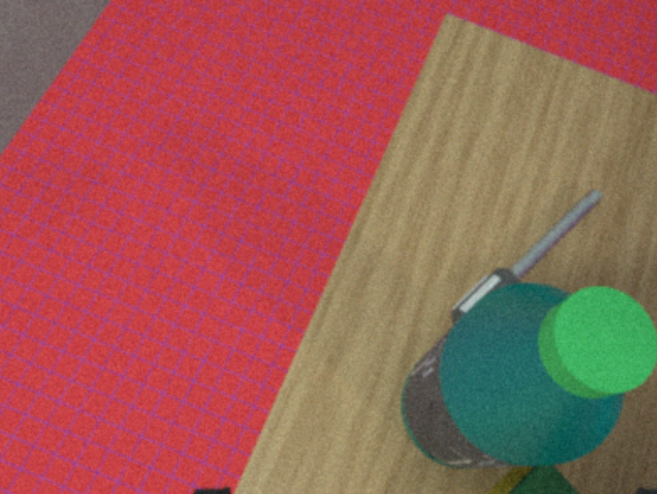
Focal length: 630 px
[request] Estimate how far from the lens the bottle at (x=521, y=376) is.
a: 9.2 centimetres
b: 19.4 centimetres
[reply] b: 19.4 centimetres
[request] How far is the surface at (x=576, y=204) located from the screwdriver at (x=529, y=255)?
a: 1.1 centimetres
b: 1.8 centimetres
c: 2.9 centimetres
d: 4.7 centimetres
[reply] d: 4.7 centimetres
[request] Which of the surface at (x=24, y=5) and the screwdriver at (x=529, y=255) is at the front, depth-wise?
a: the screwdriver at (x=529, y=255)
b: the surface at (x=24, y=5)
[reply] a: the screwdriver at (x=529, y=255)
